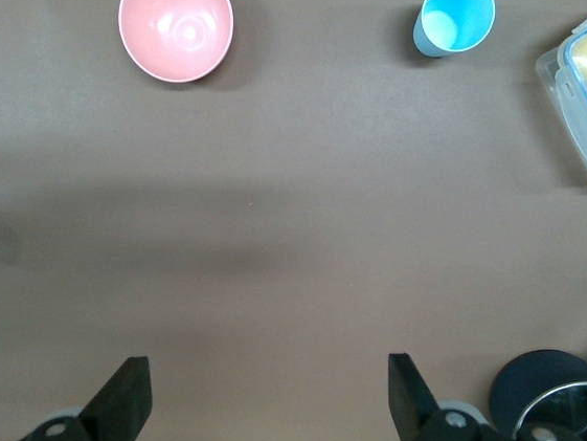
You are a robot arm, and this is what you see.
How far away from the viewer does the point at [209, 322] sit? Answer in a sentence. The camera is 588 mm from the point at [209, 322].
In this image, is the single blue cup at [455, 14] over 800 mm away from the camera? no
Measure the single blue cup at [455, 14] to the point at [564, 307], straight line. Tell me briefly. Best guess: 416 mm.
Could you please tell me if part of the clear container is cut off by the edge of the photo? Yes, the clear container runs off the right edge of the photo.
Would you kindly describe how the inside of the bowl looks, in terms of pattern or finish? It is plain and glossy, with bright reflections of light near its centre.
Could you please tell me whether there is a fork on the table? No, there isn't.
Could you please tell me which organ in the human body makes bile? The liver.
